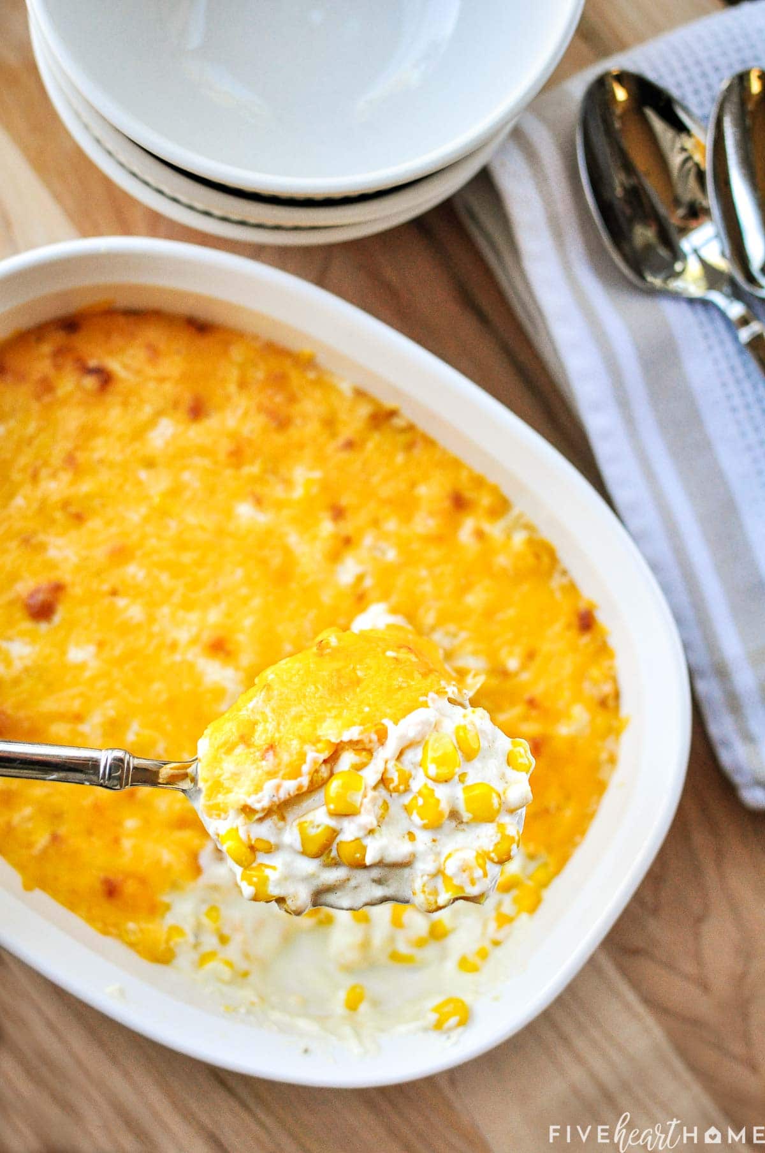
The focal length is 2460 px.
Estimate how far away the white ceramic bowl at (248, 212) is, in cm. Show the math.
Edges: (26, 13), (505, 138)
Real size ≈ 12.7 cm
Size in pixels = √((505 − 26)² + (138 − 13)²) = 495 px
Distance from the camera = focal length × real size / size in pixels = 2460 × 12.7 / 495 = 63.1 cm
